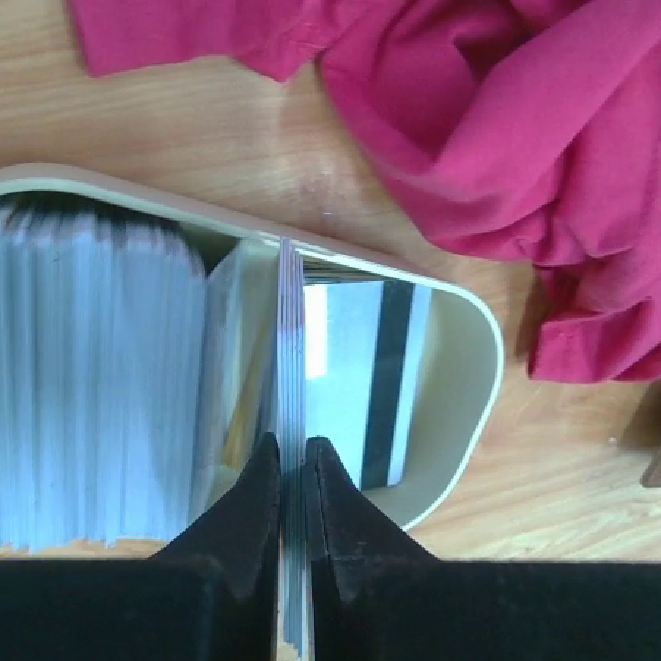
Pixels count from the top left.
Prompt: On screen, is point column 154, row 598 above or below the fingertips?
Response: below

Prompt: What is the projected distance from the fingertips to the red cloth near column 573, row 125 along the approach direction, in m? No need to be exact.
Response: 0.07 m

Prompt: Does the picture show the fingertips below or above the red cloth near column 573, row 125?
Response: below

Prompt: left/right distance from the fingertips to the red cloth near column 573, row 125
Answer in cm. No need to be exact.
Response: 7 cm to the right

